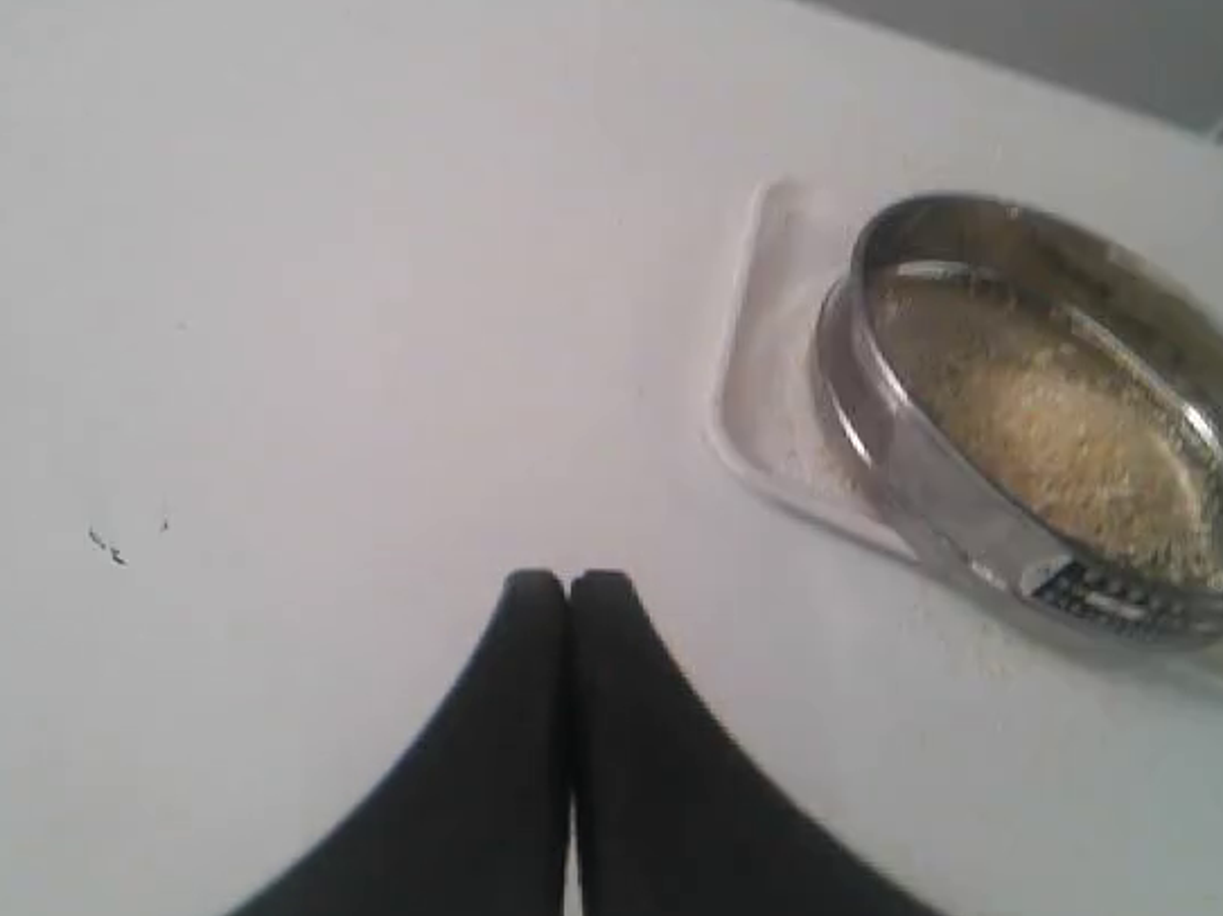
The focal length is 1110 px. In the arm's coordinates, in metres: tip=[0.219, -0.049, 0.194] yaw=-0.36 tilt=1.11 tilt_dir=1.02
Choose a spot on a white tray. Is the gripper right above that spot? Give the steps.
White tray: at (754, 348)
Going straight down, the gripper lands: below the picture
Offset right in the picture: about 0.164 m
Offset up in the picture: about 0.250 m
Picture right, in the arm's axes = (cos(yaw), sin(yaw)) = (cos(-0.36), sin(-0.36)) = (0.936, -0.352)
Picture up, in the arm's axes = (-sin(yaw), cos(yaw)) = (0.352, 0.936)
Move = offset right * picture right + offset up * picture up = 0.164 * (0.936, -0.352) + 0.250 * (0.352, 0.936) = (0.242, 0.176) m
Target = tip + move = (0.219, -0.049) + (0.242, 0.176) = (0.461, 0.127) m
Length of the move = sqrt(0.242^2 + 0.176^2) = 0.299 m
Lined up (within 0.02 m)? 0.299 >= 0.02, so no
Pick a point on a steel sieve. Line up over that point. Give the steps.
Steel sieve: at (1050, 418)
Going straight down, the gripper lands: below the picture
Offset right in the picture: about 0.280 m
Offset up in the picture: about 0.225 m
Picture right, in the arm's axes = (cos(yaw), sin(yaw)) = (cos(-0.36), sin(-0.36)) = (0.936, -0.352)
Picture up, in the arm's axes = (-sin(yaw), cos(yaw)) = (0.352, 0.936)
Move = offset right * picture right + offset up * picture up = 0.280 * (0.936, -0.352) + 0.225 * (0.352, 0.936) = (0.341, 0.112) m
Target = tip + move = (0.219, -0.049) + (0.341, 0.112) = (0.560, 0.063) m
Length of the move = sqrt(0.341^2 + 0.112^2) = 0.359 m
Already lined up (within 0.02 m)? 0.359 >= 0.02, so no
